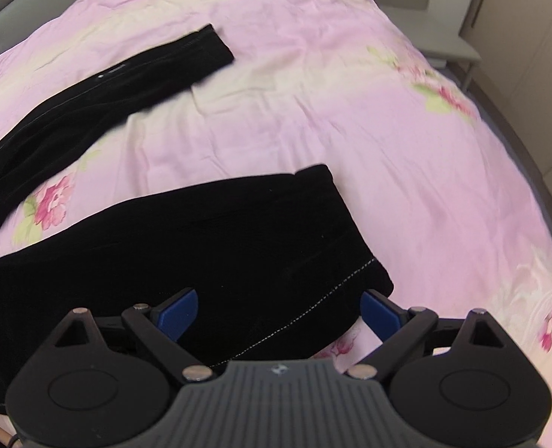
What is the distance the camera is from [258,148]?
0.305 meters

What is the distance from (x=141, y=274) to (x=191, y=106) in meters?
0.225

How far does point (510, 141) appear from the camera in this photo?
1033 millimetres

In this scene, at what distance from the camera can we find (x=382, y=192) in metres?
0.263

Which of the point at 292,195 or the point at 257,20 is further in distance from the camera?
the point at 257,20

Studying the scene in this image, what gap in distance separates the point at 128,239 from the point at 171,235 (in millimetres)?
48

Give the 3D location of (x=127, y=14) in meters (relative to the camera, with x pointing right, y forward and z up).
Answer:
(-0.384, 0.491, 0.540)

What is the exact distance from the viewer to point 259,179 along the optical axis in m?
0.269

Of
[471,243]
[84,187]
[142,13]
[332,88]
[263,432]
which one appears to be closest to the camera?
[263,432]

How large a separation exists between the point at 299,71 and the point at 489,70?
1412 millimetres

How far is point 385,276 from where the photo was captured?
0.660 feet

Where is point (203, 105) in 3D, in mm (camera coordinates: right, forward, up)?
(-94, 335, 155)

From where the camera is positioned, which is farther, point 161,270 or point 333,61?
point 333,61

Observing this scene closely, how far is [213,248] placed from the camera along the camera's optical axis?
9.78 inches

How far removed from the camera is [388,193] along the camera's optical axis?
10.32 inches

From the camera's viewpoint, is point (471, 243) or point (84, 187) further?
point (84, 187)

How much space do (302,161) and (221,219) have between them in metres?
0.107

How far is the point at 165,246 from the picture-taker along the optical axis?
0.819 ft

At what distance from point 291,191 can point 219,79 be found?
22.3 centimetres

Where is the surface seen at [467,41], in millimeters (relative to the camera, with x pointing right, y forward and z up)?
(1058, 1034, 1020)

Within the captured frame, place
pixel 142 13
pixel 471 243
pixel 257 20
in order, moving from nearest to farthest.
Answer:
pixel 471 243 → pixel 257 20 → pixel 142 13

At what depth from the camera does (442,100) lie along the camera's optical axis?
0.320 m

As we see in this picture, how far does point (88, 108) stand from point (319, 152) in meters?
0.352
